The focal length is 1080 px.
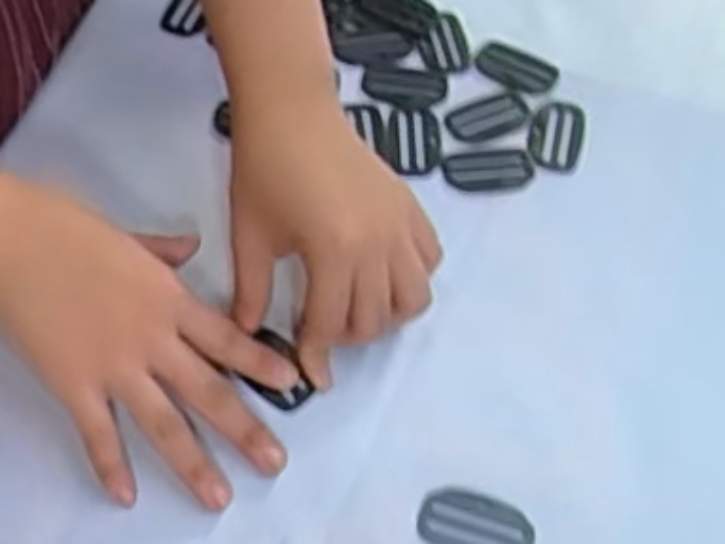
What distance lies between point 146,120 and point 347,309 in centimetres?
17.0

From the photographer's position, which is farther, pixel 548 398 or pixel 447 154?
pixel 447 154

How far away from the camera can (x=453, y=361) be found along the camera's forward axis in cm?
49.0

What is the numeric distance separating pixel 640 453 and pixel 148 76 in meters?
0.32

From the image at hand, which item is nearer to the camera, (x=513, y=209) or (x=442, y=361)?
(x=442, y=361)

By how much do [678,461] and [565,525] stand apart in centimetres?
6.0

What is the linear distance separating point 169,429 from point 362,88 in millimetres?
240

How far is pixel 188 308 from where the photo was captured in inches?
17.18

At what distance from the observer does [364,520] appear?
1.455 ft

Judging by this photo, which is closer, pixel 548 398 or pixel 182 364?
pixel 182 364

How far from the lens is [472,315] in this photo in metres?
0.50

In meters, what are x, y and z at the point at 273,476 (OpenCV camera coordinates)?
(-0.037, 0.086, 0.450)

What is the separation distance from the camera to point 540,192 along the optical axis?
55.4cm

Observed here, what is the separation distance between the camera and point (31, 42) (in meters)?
0.52

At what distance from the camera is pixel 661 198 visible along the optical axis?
1.819ft

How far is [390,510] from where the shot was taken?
44.7 cm

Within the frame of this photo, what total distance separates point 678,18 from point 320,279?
0.998 ft

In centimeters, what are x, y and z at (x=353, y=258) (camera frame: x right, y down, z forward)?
(-0.4, -0.6, 46.1)

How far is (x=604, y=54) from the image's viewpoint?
0.62m

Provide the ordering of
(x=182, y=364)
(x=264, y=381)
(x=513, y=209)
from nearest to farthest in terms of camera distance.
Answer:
1. (x=182, y=364)
2. (x=264, y=381)
3. (x=513, y=209)

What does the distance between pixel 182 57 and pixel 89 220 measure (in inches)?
7.40

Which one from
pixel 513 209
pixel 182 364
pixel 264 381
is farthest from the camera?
pixel 513 209

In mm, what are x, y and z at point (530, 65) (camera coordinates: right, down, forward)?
(94, -115, 610)
